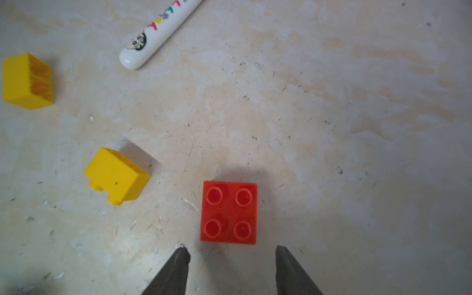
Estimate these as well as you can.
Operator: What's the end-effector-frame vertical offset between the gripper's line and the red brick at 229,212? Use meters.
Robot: up: 0.021
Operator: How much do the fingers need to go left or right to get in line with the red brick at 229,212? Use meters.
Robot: left: 0.002
